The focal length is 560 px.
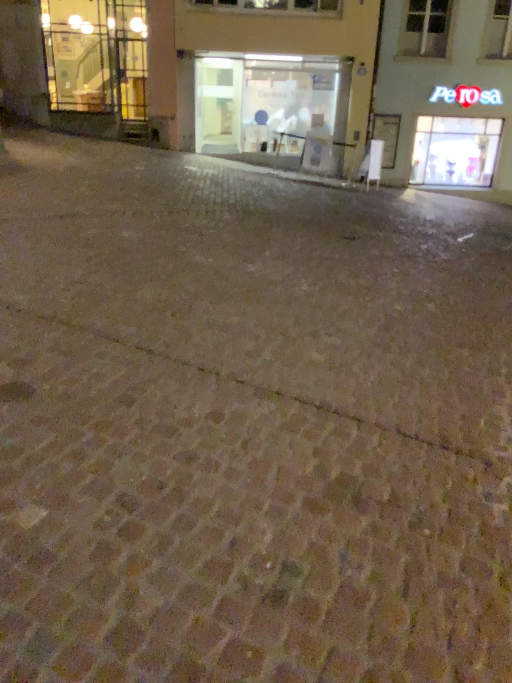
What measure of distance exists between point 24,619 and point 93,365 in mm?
1451

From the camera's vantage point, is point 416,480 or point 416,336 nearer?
point 416,480

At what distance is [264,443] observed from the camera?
2291 millimetres

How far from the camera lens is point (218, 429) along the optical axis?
234cm

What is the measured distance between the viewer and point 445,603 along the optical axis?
1.62 meters

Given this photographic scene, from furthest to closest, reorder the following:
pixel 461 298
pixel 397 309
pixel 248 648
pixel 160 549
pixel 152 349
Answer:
1. pixel 461 298
2. pixel 397 309
3. pixel 152 349
4. pixel 160 549
5. pixel 248 648

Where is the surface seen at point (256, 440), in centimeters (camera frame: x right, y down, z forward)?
(0, 44, 230)

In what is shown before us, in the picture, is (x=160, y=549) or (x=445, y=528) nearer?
(x=160, y=549)

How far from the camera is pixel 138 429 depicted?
2.27 meters

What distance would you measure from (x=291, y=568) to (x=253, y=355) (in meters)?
1.54

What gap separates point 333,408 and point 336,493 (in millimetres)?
652

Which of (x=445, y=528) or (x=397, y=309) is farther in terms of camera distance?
(x=397, y=309)

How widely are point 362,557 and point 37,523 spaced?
1.02 meters

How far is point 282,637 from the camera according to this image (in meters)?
1.45

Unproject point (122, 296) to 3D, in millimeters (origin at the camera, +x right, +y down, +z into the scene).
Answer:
(-880, -252, 3713)

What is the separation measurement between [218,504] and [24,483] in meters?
0.67

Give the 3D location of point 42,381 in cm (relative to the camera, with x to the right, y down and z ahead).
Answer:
(-97, 22, 255)

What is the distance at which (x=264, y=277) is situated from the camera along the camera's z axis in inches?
179

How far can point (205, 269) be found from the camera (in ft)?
14.9

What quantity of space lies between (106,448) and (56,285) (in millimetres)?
1934

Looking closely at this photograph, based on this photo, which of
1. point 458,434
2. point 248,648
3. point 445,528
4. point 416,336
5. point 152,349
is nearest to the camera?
point 248,648

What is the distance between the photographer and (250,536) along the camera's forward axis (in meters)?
1.78

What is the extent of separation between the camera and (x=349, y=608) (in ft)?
5.13
